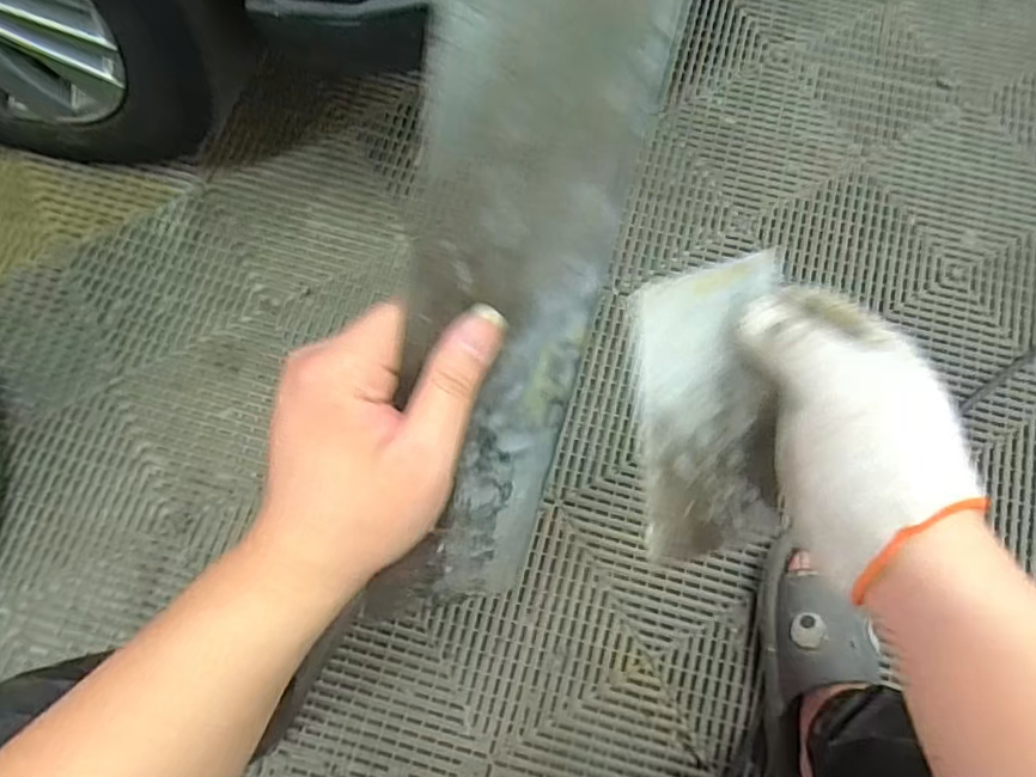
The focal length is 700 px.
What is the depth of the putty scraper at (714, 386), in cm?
32.3
